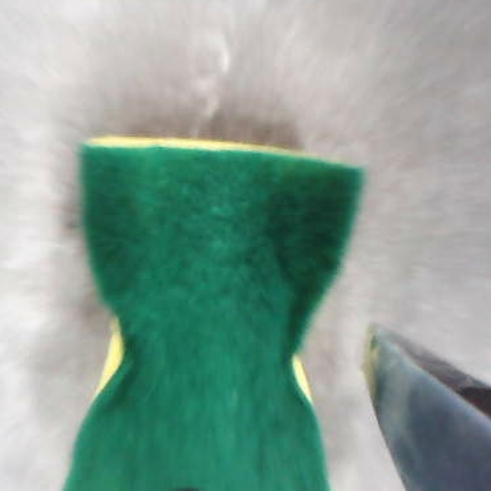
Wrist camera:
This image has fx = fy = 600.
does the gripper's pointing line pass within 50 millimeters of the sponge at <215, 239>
yes
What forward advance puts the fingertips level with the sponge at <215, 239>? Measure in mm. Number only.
12
